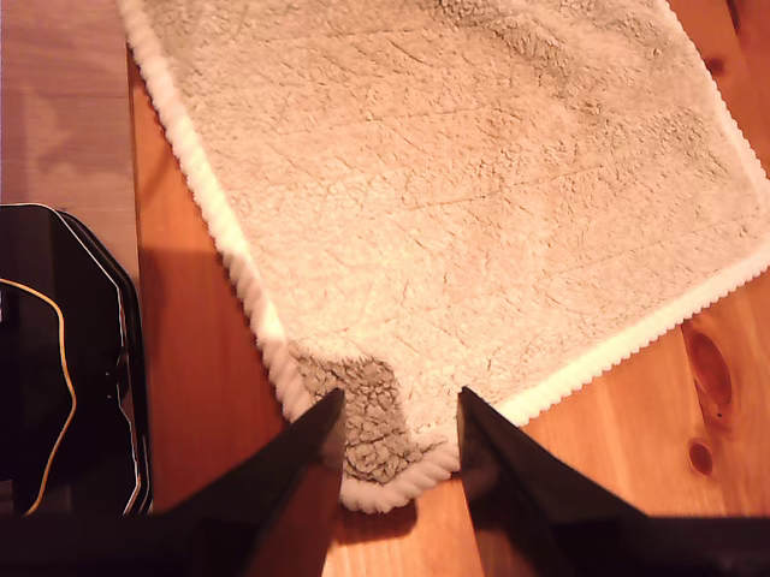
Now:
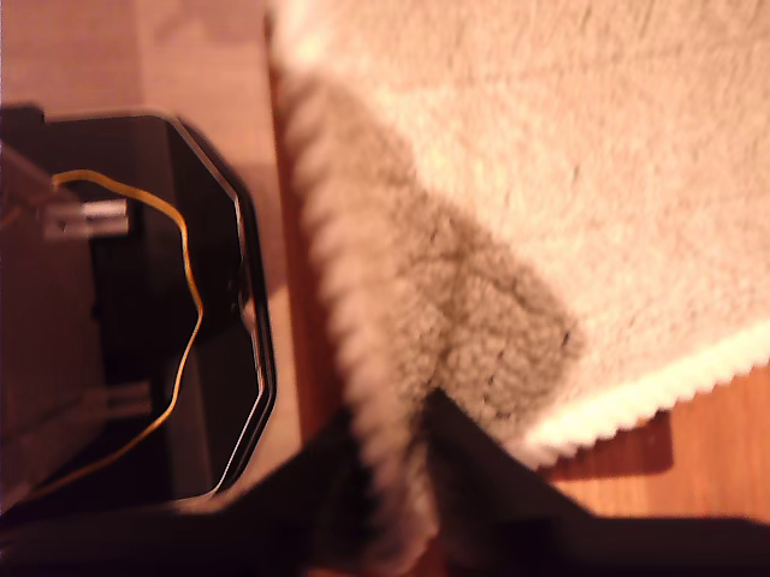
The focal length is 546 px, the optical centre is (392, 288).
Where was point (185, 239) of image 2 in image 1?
[62, 329]
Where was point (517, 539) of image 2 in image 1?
on the gripper
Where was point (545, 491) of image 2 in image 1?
on the gripper
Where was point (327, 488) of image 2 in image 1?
on the gripper
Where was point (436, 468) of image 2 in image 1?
on the gripper
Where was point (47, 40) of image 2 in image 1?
out of view
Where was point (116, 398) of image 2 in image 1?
out of view
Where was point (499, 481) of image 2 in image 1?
on the gripper
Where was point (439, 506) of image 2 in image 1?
on the gripper
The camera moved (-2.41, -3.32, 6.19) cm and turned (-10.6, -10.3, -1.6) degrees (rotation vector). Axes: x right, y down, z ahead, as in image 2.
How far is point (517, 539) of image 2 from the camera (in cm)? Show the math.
Same point in image 1: it moves with the camera, so can't triangulate
Depth ≈ 6.8 cm
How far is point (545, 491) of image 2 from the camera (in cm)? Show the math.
Same point in image 1: it moves with the camera, so can't triangulate
Depth ≈ 8.5 cm
